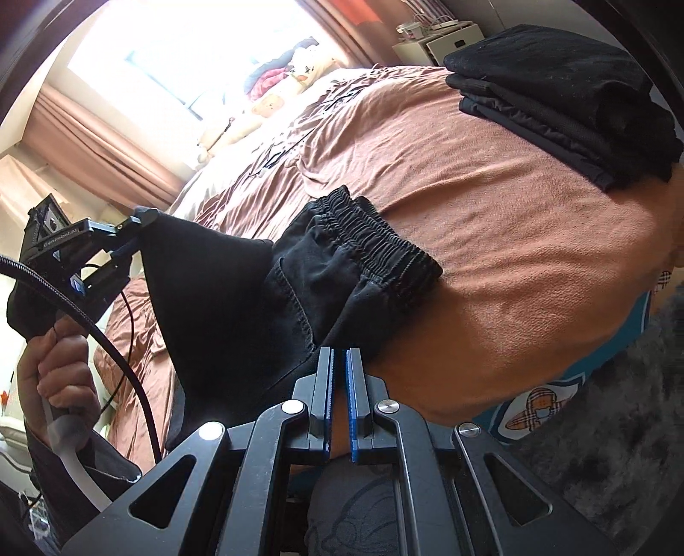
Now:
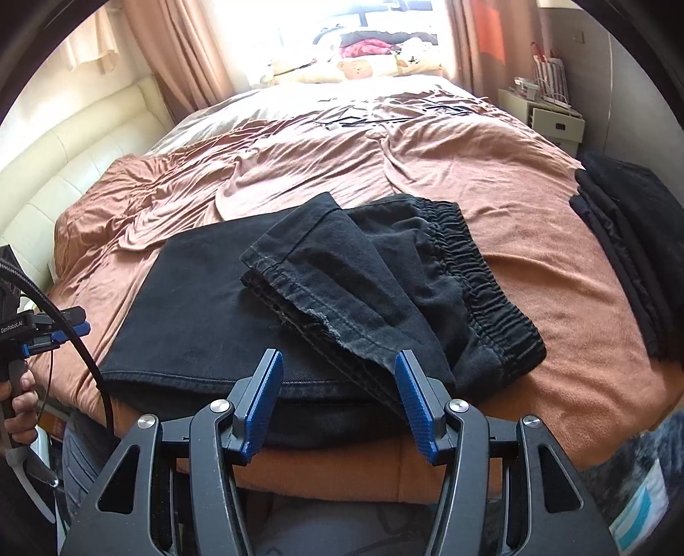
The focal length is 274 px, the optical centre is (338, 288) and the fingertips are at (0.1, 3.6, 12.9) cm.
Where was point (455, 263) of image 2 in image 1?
[346, 233]
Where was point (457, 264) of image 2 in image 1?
[348, 233]
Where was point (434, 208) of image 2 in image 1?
[327, 200]
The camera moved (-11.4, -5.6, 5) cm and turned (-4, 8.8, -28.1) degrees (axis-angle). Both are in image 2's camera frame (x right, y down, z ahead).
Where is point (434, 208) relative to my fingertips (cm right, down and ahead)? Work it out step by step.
Match in image 1: (327, 200)
Lens distortion: small
With the camera's turn undone = (327, 200) rotated by (4, -8.8, 28.1) degrees = (334, 174)
Parallax in x = 334 − 434 = -100 px
Pixels from centre = 334 − 338 = -4 px
Depth = (focal length × move right − pixels from centre × move ahead) / parallax = (274 × (-11.4) − (-4) × 5) / (-100) = (-3123.6 − (-20)) / (-100) = -3103.6 / (-100) = 31.0 cm
Right of the camera ≈ 11.6 cm
Down from the camera ≈ -9.8 cm
Offset = (right, down, depth) − fingertips = (11.6, -9.8, 31.0) − (0.1, 3.6, 12.9) = (11.5, -13.4, 18.1) cm
Between the fingers? no
